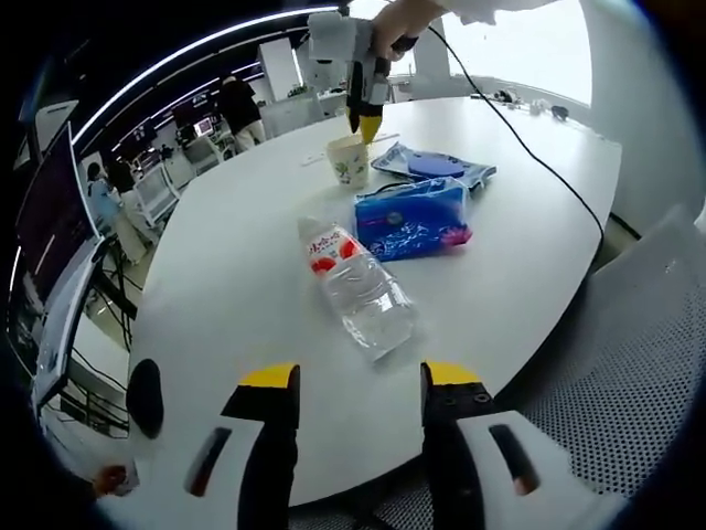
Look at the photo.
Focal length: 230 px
measured depth of the surface at (x=532, y=170) - 14.2 in
the surface at (x=327, y=73) depth estimate - 161.6 in
est. distance the surface at (x=485, y=129) to the surface at (x=526, y=136) - 5.8 in
the surface at (x=485, y=129) depth value - 22.6 in
the surface at (x=317, y=75) to the surface at (x=542, y=366) depth separation - 163.9 in
the surface at (x=526, y=136) depth estimate - 20.6 in
camera depth of the surface at (x=381, y=144) - 21.8 in
